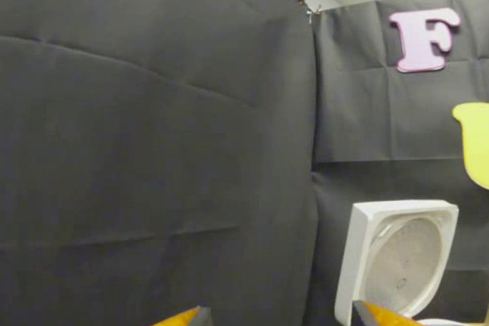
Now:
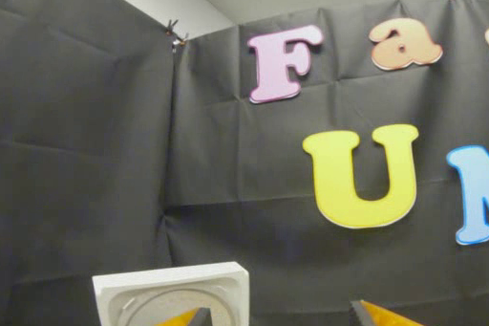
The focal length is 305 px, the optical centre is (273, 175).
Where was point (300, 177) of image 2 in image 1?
[450, 141]
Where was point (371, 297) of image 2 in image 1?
out of view
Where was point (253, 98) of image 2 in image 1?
[401, 68]
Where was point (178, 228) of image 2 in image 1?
[324, 184]
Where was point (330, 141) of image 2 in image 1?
[477, 111]
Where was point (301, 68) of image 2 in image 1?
[443, 45]
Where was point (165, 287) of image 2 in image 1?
[412, 214]
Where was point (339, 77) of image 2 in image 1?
[478, 57]
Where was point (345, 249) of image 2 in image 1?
[484, 209]
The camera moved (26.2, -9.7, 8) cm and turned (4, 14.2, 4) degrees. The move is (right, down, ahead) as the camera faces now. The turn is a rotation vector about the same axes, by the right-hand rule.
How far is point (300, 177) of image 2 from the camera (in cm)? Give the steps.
Same point in image 1: (450, 141)
Lens distortion: too large to triangulate
Depth ~ 92.3 cm
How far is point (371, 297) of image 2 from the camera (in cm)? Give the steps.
Same point in image 1: out of view, so can't triangulate
Depth ~ 77.2 cm
